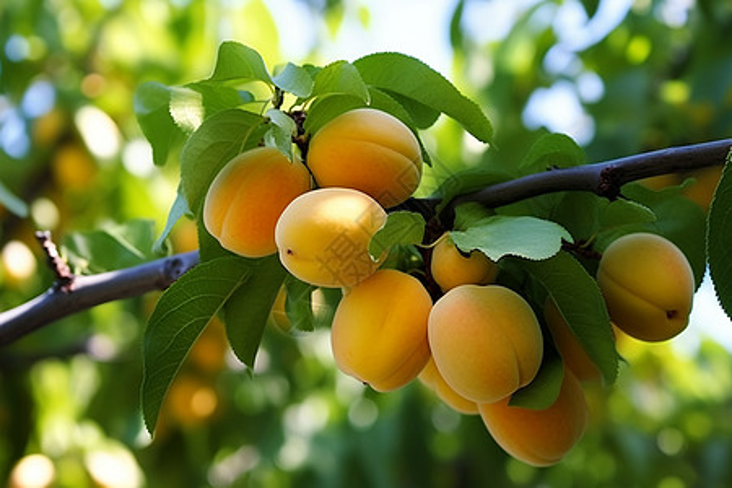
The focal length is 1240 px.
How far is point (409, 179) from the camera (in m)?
0.52
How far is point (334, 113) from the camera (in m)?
0.53
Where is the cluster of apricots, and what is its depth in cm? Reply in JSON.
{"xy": [404, 309], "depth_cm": 50.2}
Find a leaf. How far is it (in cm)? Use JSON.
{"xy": [184, 324], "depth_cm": 53.6}
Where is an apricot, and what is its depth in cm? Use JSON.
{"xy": [383, 331], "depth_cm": 49.7}
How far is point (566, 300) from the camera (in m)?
0.51
